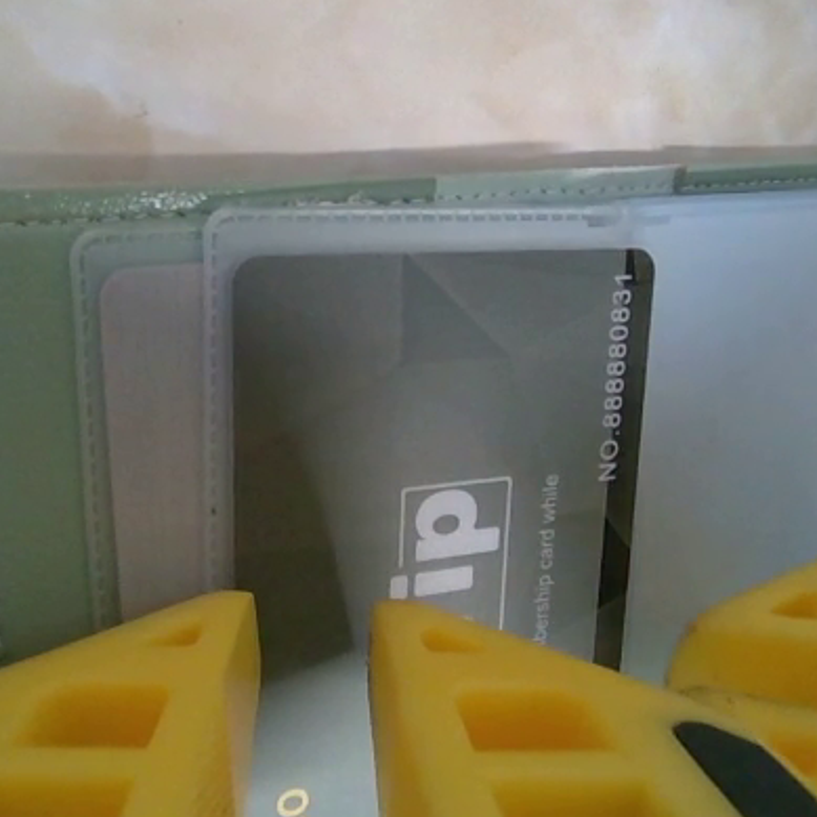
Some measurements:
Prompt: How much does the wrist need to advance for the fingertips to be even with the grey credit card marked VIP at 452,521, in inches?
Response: About 0.6 in, forward only.

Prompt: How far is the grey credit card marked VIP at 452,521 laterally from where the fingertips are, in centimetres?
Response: Best guess: 1.8 cm to the right.

